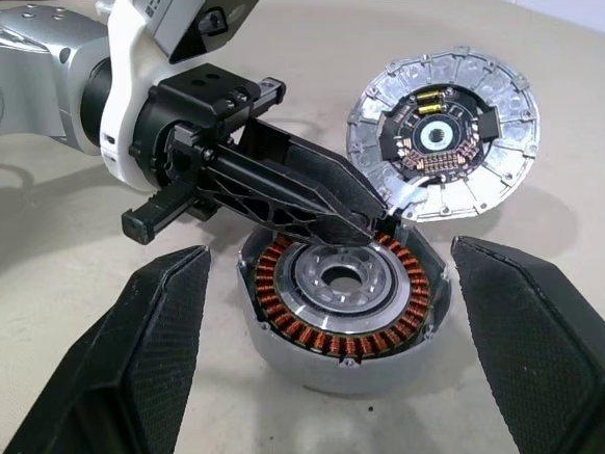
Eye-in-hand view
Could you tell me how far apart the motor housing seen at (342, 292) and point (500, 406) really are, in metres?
0.097 m

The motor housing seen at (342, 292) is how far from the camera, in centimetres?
17.7 cm

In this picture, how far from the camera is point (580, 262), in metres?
0.221 m

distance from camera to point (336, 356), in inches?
6.0 in

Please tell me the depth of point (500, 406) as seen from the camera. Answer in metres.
0.083 m

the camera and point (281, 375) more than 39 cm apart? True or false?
False

